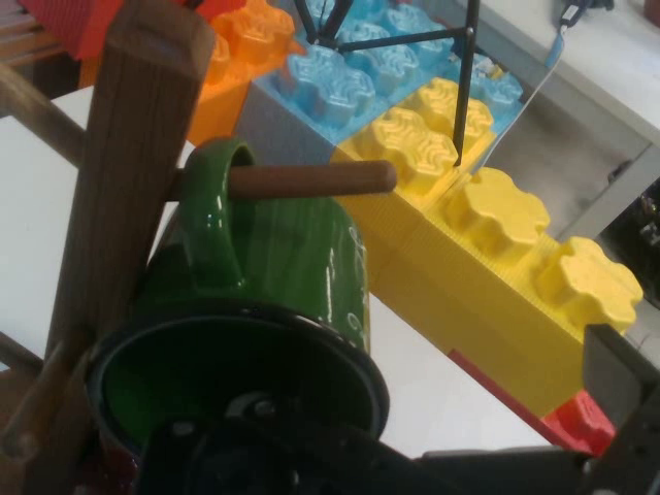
* **depth margin point 491,331 over point 388,356:** 359 millimeters.
* **depth at point 171,314:** 167 millimeters.
* **point 370,255 or point 180,92 in front:** Point 180,92.
